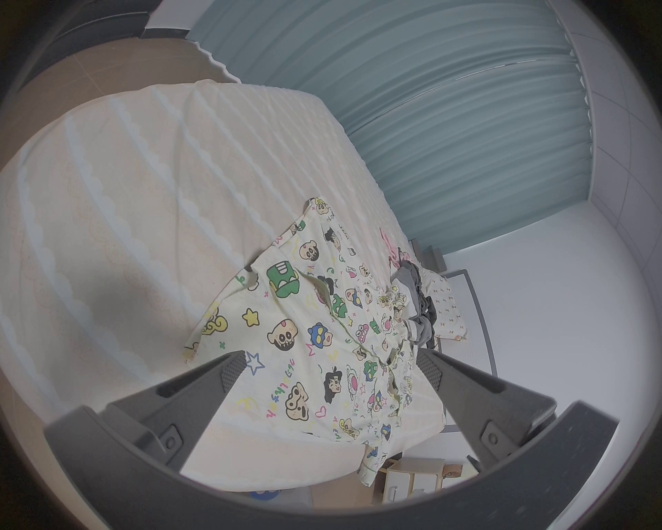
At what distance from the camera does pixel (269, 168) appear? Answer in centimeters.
Its depth is about 30.4 cm.

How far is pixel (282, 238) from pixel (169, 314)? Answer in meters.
~0.185 m

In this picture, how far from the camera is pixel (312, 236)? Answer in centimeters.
I'd say 34.3 cm.

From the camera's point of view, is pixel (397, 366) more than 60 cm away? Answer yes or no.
No

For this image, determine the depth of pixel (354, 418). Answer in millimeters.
It's roughly 262 mm from the lens.

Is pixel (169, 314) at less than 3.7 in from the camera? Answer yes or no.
No

